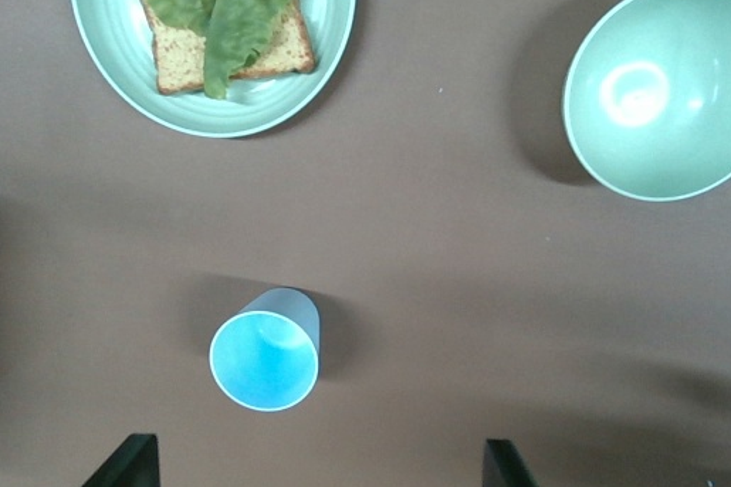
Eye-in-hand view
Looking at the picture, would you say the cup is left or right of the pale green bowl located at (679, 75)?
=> Left
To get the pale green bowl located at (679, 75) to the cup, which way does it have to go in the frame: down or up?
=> Down
